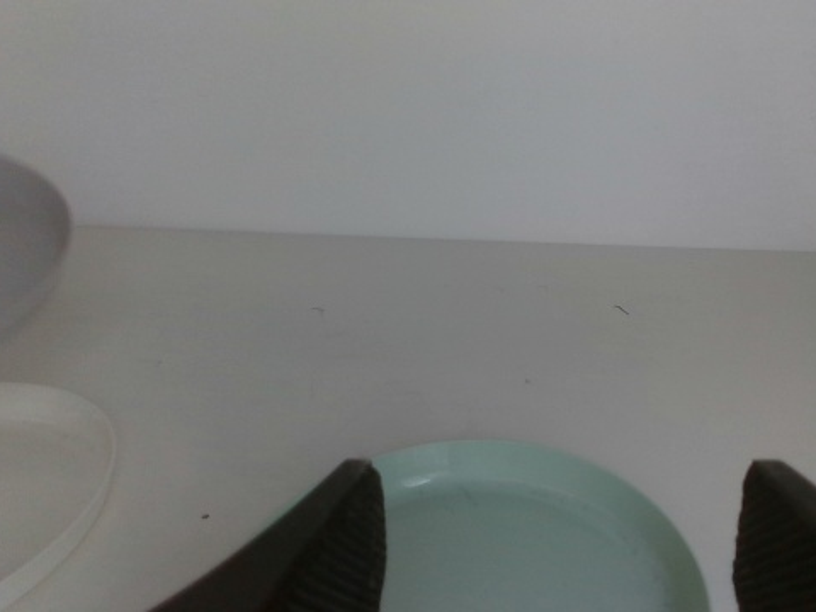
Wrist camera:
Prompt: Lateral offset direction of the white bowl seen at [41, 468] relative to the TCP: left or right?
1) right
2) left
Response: 2

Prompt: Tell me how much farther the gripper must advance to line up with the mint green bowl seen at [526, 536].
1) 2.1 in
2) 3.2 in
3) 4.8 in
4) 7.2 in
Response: 4

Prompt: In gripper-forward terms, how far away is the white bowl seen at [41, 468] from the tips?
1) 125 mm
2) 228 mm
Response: 2

